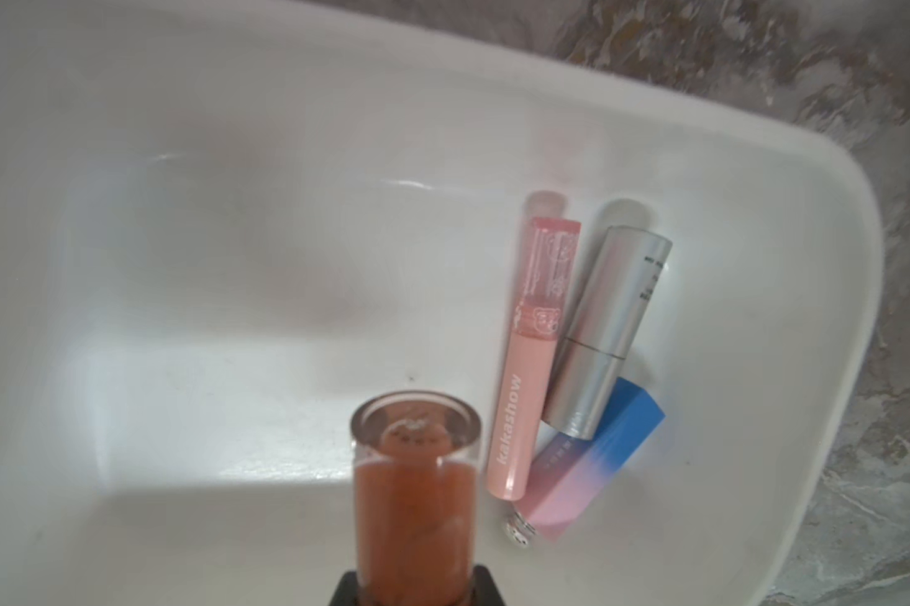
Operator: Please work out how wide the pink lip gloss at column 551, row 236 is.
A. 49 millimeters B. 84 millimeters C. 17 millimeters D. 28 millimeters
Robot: C
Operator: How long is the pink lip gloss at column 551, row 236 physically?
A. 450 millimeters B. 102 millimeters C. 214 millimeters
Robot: B
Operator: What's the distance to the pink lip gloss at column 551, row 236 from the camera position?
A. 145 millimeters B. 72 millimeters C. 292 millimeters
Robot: A
